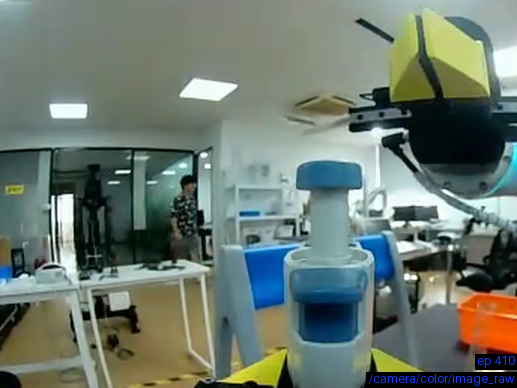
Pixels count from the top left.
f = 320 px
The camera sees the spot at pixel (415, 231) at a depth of 5.08 meters.
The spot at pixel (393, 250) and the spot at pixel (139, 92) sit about 4.21 meters from each other.
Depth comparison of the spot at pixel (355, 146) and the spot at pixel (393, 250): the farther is the spot at pixel (355, 146).
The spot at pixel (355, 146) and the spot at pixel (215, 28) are 4.34 meters apart.
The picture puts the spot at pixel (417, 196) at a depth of 5.64 meters.
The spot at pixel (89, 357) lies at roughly 1.45 meters from the camera.
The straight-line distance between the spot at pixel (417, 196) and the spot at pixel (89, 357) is 5.89 meters.
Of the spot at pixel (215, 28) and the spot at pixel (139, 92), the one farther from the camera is the spot at pixel (139, 92).
